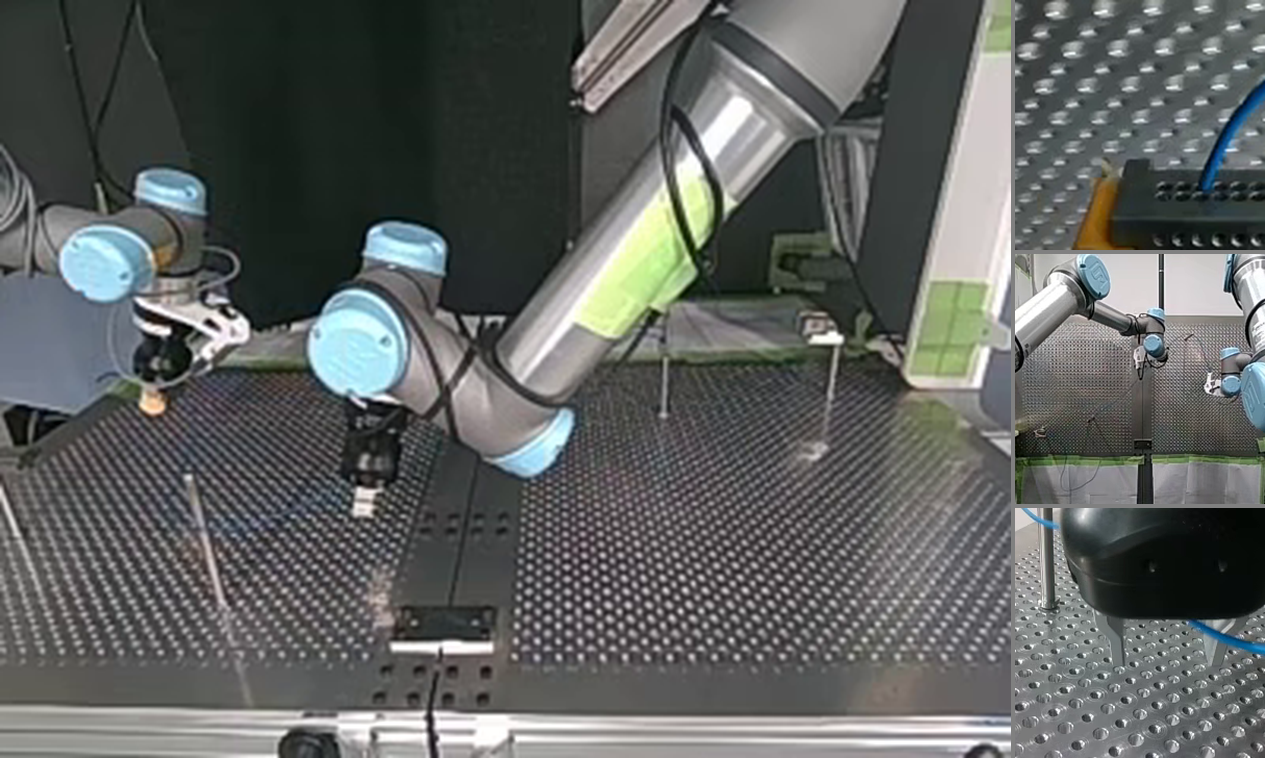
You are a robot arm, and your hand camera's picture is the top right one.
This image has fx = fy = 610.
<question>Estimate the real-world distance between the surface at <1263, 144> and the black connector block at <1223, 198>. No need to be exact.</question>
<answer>Roughly 17 cm in a straight line.</answer>
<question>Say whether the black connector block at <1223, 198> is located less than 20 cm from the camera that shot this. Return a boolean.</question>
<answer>True</answer>
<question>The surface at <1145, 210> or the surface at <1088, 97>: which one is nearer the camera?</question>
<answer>That would be the surface at <1145, 210>.</answer>
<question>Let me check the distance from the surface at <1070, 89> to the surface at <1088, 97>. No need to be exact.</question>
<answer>I'd say 1 cm.</answer>
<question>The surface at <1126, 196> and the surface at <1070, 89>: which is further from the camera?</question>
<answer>The surface at <1070, 89>.</answer>
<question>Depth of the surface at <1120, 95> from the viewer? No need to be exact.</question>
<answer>27 cm from the camera.</answer>
